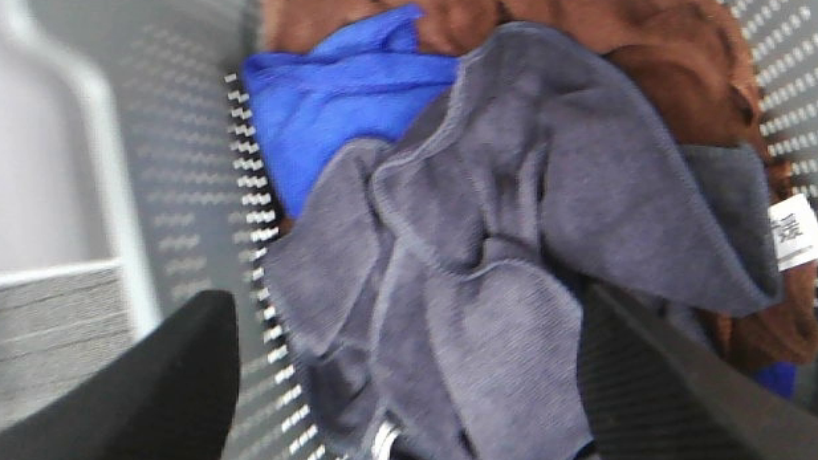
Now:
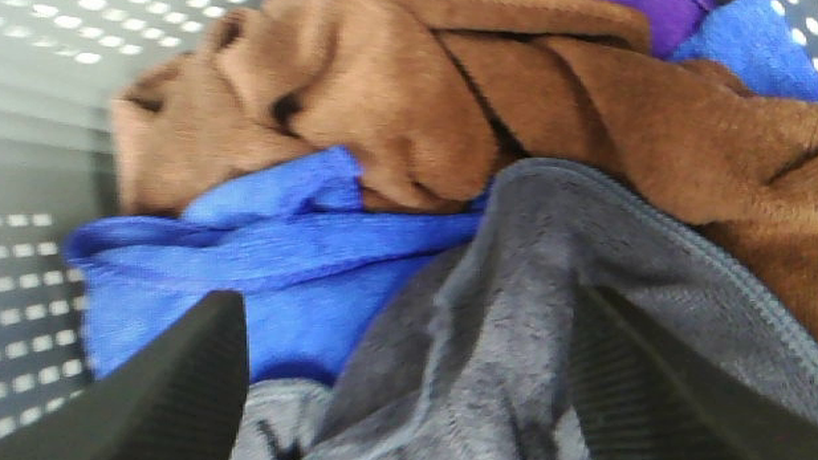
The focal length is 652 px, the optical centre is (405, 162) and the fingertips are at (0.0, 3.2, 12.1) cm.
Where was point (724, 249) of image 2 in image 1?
[616, 67]
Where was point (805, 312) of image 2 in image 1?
[653, 96]
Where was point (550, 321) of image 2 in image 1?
[520, 121]
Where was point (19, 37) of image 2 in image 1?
out of view
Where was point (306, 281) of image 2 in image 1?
[382, 91]
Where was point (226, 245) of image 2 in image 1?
[338, 64]
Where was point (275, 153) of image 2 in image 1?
[370, 10]
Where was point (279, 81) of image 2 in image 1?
out of view
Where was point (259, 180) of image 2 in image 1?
[360, 26]
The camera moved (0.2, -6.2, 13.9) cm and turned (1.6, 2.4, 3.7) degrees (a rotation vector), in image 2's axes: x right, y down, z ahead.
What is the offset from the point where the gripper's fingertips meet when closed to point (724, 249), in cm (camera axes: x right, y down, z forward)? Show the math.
Same point in image 1: (616, 67)
Lens distortion: small
Without the rotation = (616, 67) rotated by (-1.6, -2.4, -3.7) degrees = (580, 74)
Parallax in y = 74 − 249 = -175 px
Pixels from centre = 74 − 162 = -88 px
Depth = (focal length × move down − pixels from centre × move ahead) ÷ parallax = (652 × (-6.2) − (-88) × 13.9) ÷ (-175) = (-4042.4 − (-1223.2)) ÷ (-175) = -2819.2 ÷ (-175) = 16.1 cm
Right of the camera = (x − centre x) × depth ÷ focal length = (724 − 405) × 16.1 ÷ 652 = 7.9 cm
Down from the camera = (y − centre y) × depth ÷ focal length = (249 − 162) × 16.1 ÷ 652 = 2.1 cm
Offset = (right, down, depth) − fingertips = (7.9, 2.1, 16.1) − (0.0, 3.2, 12.1) = (7.9, -1.1, 4.0) cm
Would closing now pinch that exact spot? no
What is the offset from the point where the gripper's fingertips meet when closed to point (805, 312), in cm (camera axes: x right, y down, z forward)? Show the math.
Same point in image 1: (653, 96)
Lens distortion: small
Without the rotation = (653, 96) rotated by (-1.6, -2.4, -3.7) degrees = (618, 100)
Parallax in y = 100 − 312 = -212 px
Pixels from centre = 100 − 162 = -62 px
Depth = (focal length × move down − pixels from centre × move ahead) ÷ parallax = (652 × (-6.2) − (-62) × 13.9) ÷ (-212) = (-4042.4 − (-861.8)) ÷ (-212) = -3180.6 ÷ (-212) = 15.0 cm
Right of the camera = (x − centre x) × depth ÷ focal length = (805 − 405) × 15.0 ÷ 652 = 9.2 cm
Down from the camera = (y − centre y) × depth ÷ focal length = (312 − 162) × 15.0 ÷ 652 = 3.5 cm
Offset = (right, down, depth) − fingertips = (9.2, 3.5, 15.0) − (0.0, 3.2, 12.1) = (9.2, 0.3, 2.9) cm
Would closing now pinch that exact spot? no
